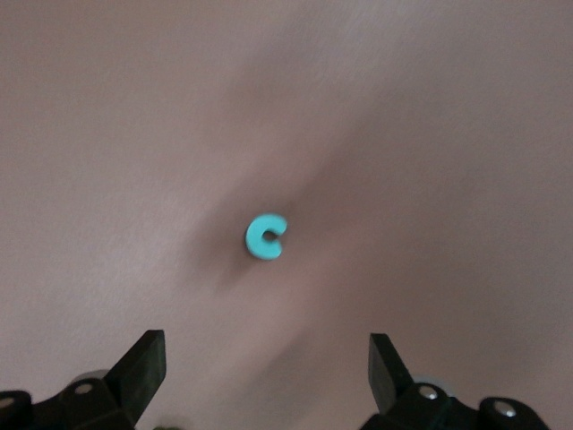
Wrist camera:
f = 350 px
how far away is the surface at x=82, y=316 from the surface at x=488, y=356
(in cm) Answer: I'd say 27.1 centimetres.
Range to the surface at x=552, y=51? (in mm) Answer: Depth: 210 millimetres.
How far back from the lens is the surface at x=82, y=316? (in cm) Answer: 21.3 centimetres.
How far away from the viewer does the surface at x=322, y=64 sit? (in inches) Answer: Looks like 7.9 inches.
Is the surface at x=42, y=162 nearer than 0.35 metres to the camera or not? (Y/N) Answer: Y
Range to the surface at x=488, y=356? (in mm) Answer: Looks like 240 millimetres.
